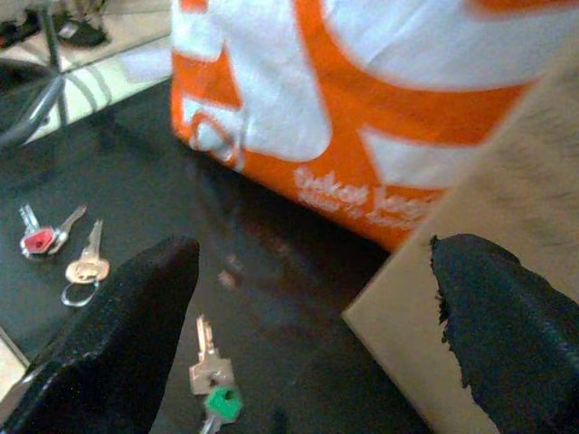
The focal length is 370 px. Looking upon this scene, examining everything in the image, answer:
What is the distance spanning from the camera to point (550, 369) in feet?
0.197

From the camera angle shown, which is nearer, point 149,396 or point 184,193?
point 149,396

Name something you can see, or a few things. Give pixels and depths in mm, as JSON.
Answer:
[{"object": "cardboard box", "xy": [540, 208], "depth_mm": 119}, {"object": "green-tagged keys", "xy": [215, 390], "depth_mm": 219}]

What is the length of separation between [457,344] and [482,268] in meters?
0.022

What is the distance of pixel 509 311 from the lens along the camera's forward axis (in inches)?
2.78

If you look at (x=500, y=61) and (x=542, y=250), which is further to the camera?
(x=500, y=61)

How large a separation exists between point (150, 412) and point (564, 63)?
13.3 cm

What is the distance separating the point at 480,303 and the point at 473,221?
2.76 inches

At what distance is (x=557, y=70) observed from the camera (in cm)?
10.1

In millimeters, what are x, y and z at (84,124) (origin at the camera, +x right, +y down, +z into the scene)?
(-198, -85, 351)

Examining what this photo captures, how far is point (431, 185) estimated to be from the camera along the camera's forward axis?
216mm

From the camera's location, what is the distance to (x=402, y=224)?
0.246 meters

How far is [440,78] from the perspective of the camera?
0.173 m

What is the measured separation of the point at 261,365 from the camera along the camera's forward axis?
0.780ft

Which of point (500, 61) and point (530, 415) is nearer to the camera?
point (530, 415)

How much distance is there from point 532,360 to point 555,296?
0.013 meters

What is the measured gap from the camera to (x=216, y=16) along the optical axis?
0.752 ft

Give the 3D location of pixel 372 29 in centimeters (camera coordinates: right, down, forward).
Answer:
(3.9, -8.7, 17.4)
